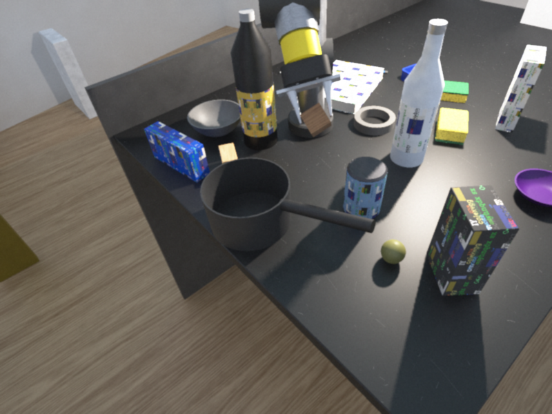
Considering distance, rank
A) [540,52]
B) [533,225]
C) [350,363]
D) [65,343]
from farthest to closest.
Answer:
[65,343] > [540,52] > [533,225] > [350,363]

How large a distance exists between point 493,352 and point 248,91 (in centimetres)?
66.5

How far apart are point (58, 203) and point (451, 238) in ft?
7.310

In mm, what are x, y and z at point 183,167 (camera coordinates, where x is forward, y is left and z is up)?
(846, 216, 92)

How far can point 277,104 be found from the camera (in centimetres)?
107.3

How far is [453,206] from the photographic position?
21.27 inches

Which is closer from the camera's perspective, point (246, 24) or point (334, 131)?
point (246, 24)

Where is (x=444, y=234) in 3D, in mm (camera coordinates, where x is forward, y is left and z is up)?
(580, -268, -45)

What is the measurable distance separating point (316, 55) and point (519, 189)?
1.605 ft

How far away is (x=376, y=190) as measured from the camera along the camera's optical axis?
0.669m

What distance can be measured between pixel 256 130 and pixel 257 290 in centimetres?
94.7

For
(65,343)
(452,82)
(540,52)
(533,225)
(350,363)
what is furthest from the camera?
(65,343)

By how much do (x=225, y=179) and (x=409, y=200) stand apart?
38.6 centimetres

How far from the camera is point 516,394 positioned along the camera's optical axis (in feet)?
4.174

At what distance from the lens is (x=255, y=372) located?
1383 millimetres

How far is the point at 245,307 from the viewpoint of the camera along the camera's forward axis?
1.582 m

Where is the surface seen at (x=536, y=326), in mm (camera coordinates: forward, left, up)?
(554, -398, -182)

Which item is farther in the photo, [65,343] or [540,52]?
[65,343]

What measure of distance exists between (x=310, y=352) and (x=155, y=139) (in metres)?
1.014

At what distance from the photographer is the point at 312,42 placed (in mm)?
588

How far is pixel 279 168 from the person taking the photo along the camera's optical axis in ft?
2.353

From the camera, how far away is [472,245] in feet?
1.661
